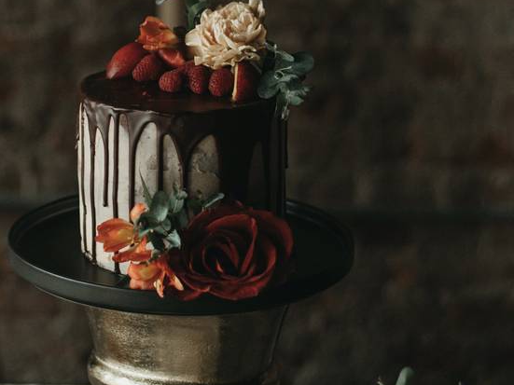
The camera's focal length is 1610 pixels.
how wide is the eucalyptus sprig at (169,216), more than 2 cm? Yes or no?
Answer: yes
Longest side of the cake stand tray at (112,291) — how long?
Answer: 25.4 cm
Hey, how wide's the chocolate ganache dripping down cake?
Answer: 15.0 cm
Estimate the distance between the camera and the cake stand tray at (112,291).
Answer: 112.8 cm
